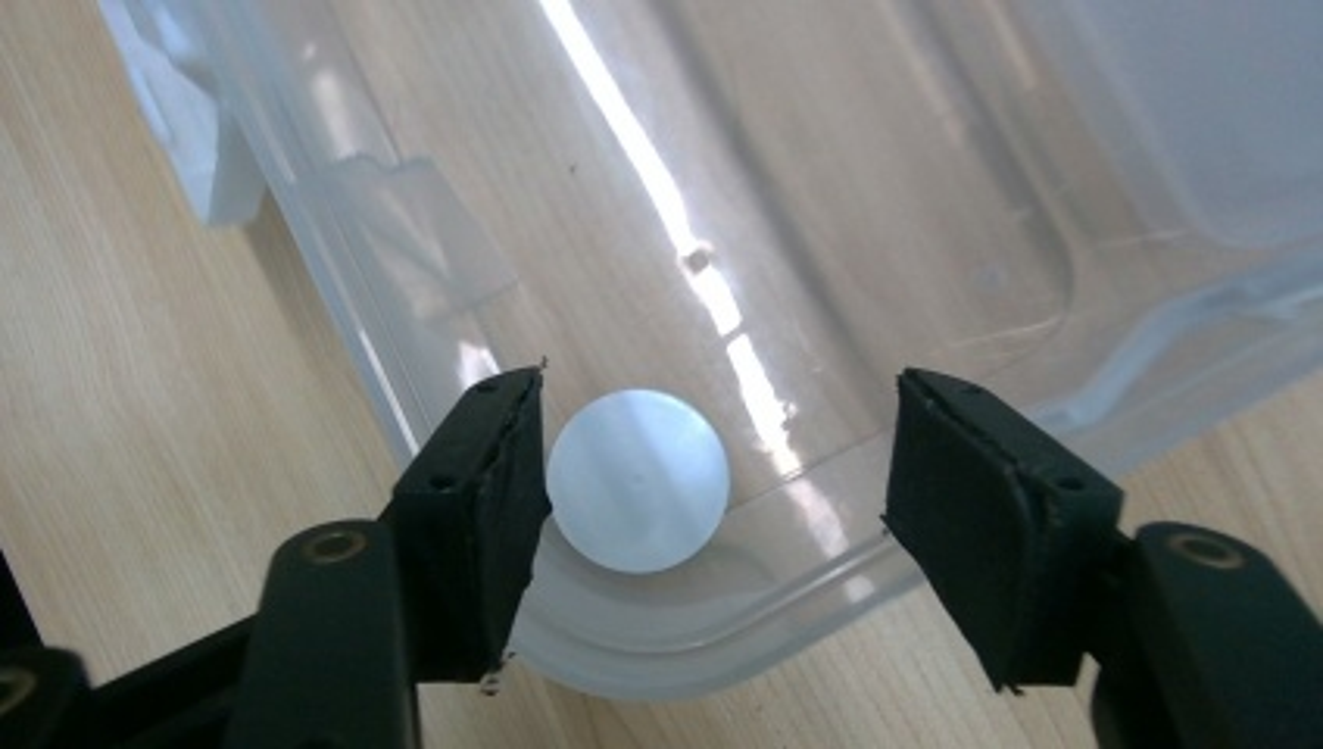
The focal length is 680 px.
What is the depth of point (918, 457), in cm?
9.2
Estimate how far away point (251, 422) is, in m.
0.202
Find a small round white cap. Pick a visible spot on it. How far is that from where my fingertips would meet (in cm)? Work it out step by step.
Where the fingertips would meet: at (714, 413), depth ≈ 11.2 cm
Small round white cap: at (638, 475), depth ≈ 14.9 cm
Ahead = object depth - fingertip depth = 14.9 - 11.2 = 3.7 cm
Right of the fingertips ≈ -1.4 cm
Down from the fingertips ≈ 1.6 cm
Straight-line distance = √(ahead² + right² + down²) = √(3.7² + (-1.4)² + 1.6²) = 4.3 cm
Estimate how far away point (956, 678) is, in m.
0.201
